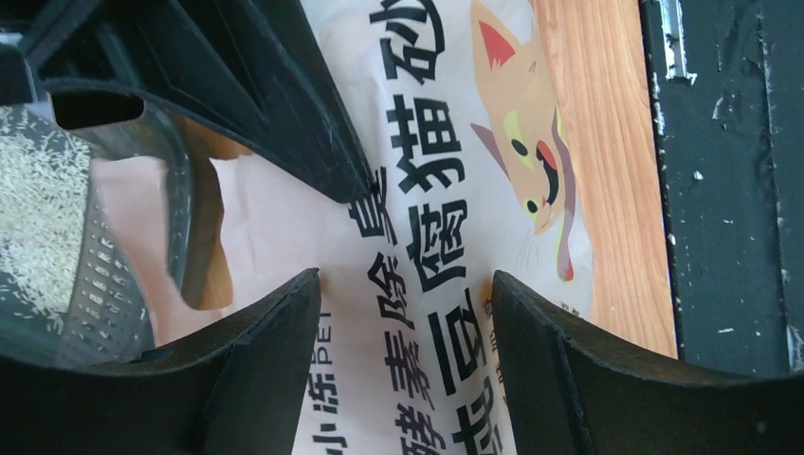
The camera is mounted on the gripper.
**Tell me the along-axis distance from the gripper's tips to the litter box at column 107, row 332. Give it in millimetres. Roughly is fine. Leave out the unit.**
35

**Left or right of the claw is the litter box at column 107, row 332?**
left

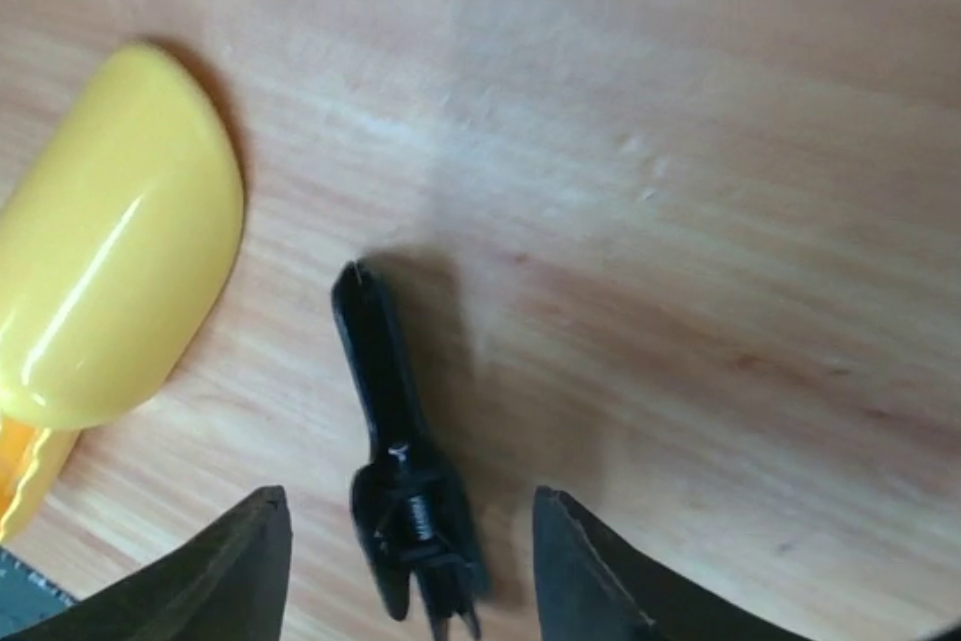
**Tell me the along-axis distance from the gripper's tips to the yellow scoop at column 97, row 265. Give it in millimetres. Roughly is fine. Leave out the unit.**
59

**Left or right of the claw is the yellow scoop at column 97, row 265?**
left

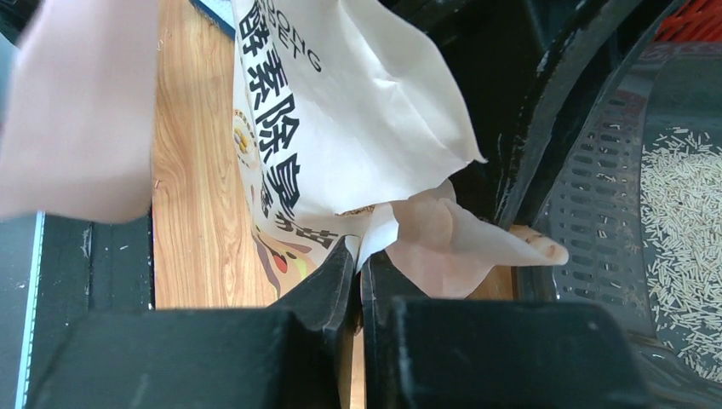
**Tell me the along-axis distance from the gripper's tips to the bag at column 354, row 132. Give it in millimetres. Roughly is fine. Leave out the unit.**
5

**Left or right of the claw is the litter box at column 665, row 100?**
right

